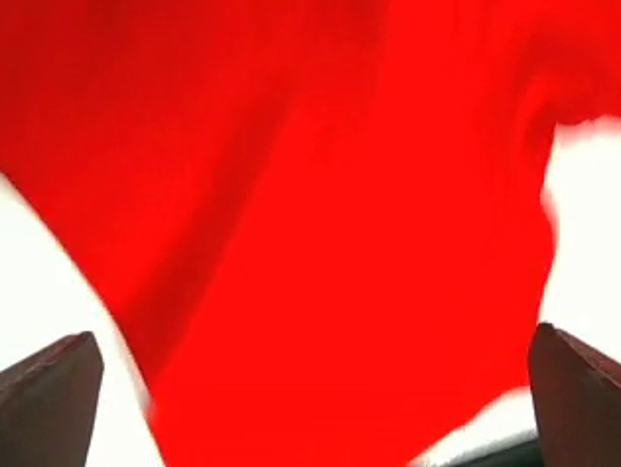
Operator: Is the point at [515, 133] farther from the camera than the point at [36, 136], or is it the other way around? Reply in plain English.
Robot: the point at [515, 133]
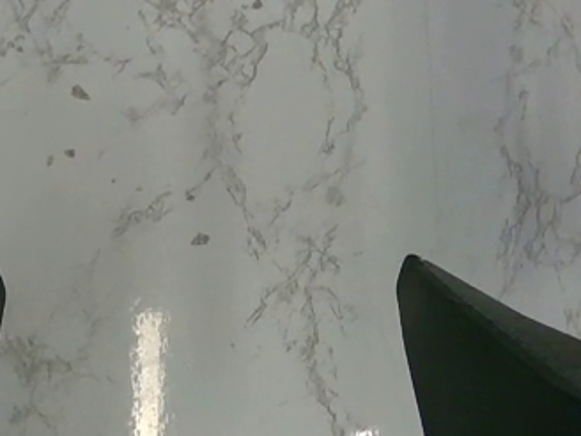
Operator: Is the point at [388, 337] farther from the camera than the point at [94, 186], or is it the other way around? Reply in plain English.
Robot: the point at [388, 337]
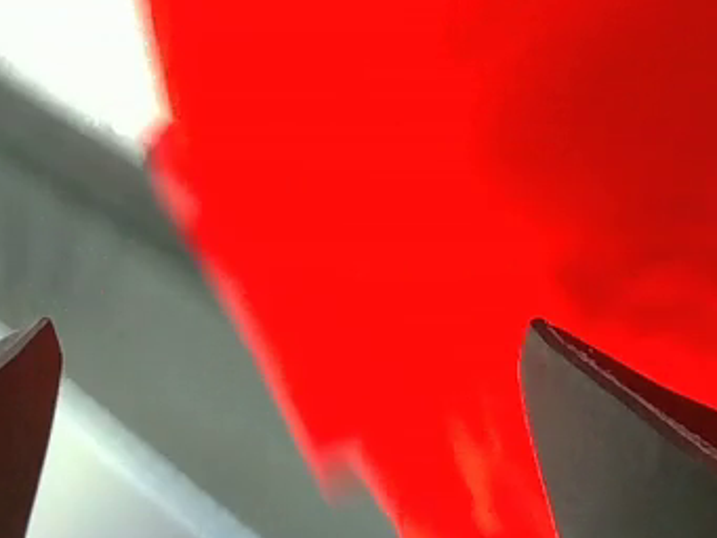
Operator: Is the point at [99, 328] farther from the camera than the point at [453, 337], or is it the other way around? Reply in plain English.
Robot: the point at [99, 328]
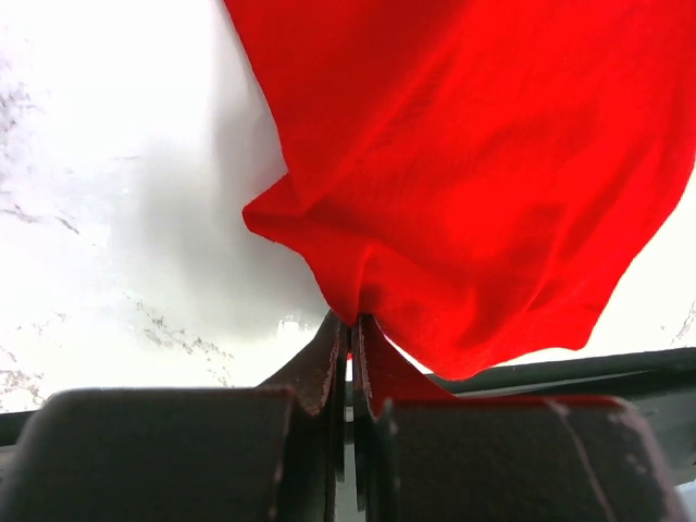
Operator: Is the point at [325, 395] farther from the camera than the point at [86, 295], or is it the other way around? Reply in plain English.
Robot: the point at [86, 295]
